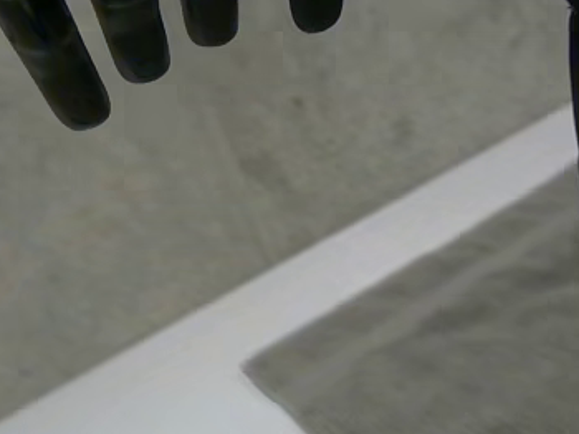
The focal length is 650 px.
please estimate depth for pixel x=434, y=250 -> 556 millimetres
Give me the difference in range between pixel x=508, y=111 and pixel x=50, y=202, the first being farther. -> 201 millimetres
Please report the distance between the lens and pixel x=416, y=413. -> 355 millimetres
Along the viewing direction, how far away is pixel x=321, y=333? -> 498 millimetres
Please determine how far apart pixel x=50, y=202 and pixel x=434, y=250 are. -> 366 millimetres
What's the range from the camera to pixel x=113, y=176? -> 663 millimetres
Camera distance of pixel x=498, y=413? -> 324 millimetres
